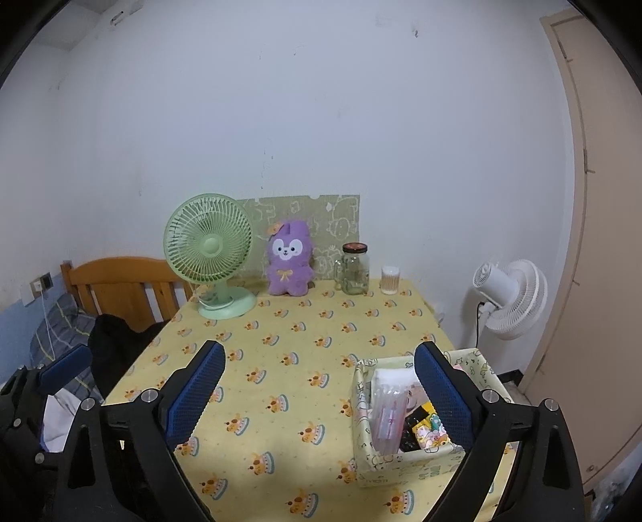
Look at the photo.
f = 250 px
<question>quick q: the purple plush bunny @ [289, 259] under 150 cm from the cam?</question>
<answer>Yes.</answer>
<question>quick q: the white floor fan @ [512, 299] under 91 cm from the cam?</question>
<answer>Yes.</answer>
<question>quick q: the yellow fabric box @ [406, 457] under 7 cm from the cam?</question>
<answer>No.</answer>
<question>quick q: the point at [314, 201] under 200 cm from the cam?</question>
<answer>Yes.</answer>
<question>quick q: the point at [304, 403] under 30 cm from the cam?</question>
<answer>No.</answer>
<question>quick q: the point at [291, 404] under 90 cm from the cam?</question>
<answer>Yes.</answer>
